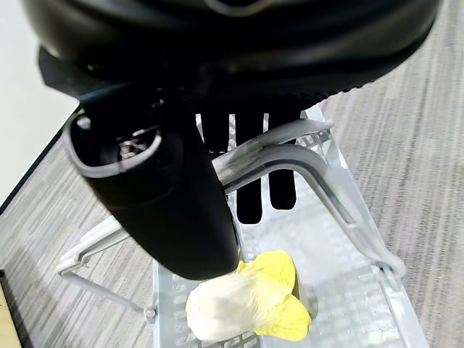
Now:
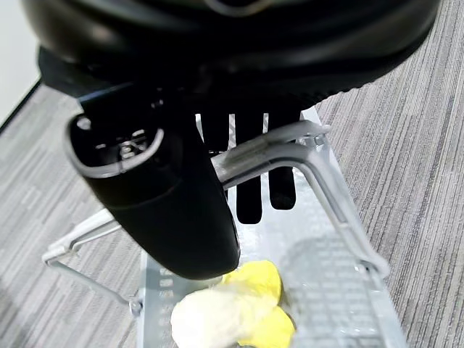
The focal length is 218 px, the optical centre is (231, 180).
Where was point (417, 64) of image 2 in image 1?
hidden
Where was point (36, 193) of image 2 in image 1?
[73, 203]
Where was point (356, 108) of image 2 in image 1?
[342, 101]
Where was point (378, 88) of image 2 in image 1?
hidden
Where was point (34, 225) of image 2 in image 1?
[71, 230]
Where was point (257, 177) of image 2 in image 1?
on the gripper
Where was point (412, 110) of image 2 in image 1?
[391, 96]
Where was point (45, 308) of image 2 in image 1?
[80, 298]
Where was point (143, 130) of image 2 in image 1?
on the gripper
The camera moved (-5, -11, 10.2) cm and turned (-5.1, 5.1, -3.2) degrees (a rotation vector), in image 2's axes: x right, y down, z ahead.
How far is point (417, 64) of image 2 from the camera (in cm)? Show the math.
In image 1: hidden, so can't triangulate
Estimated depth ≈ 69.9 cm
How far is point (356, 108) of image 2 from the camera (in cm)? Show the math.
In image 1: (342, 101)
Lens distortion: small
With the camera's turn undone = (342, 101) rotated by (5.1, -5.1, 3.2) degrees = (327, 88)
Shift in x = 327 - 356 = -29 px
Pixels from centre = 327 - 231 = 96 px
Depth = (focal length × move right - pixels from centre × move ahead) / shift = (218 × (-5) - 96 × 10.2) / (-29) = (-1090 - 979.2) / (-29) = -2069.2 / (-29) = 71.4 cm
